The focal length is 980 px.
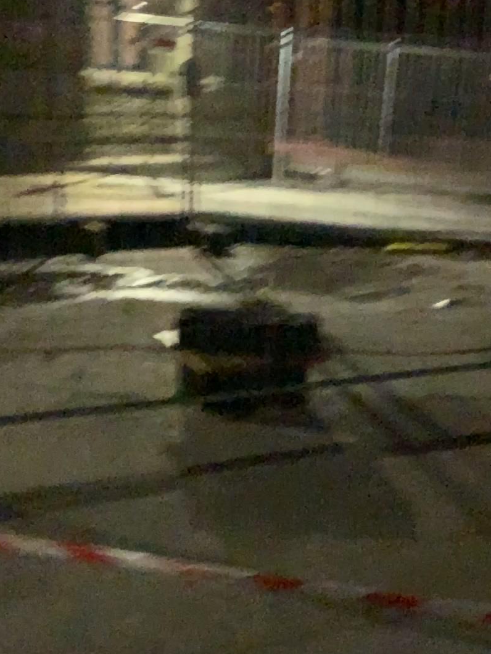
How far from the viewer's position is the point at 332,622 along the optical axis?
2621mm

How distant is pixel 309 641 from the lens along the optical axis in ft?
8.30

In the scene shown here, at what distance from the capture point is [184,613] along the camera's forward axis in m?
2.67

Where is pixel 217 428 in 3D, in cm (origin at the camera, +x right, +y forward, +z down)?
(-12, 409, 42)

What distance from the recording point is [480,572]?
9.53 feet

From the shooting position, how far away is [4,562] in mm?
2931

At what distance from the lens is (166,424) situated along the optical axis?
4.11 meters

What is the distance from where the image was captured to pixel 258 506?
3362 mm

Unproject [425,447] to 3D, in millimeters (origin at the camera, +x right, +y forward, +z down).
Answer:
(726, 3922, 487)

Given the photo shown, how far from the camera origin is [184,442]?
393cm

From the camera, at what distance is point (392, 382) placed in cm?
472
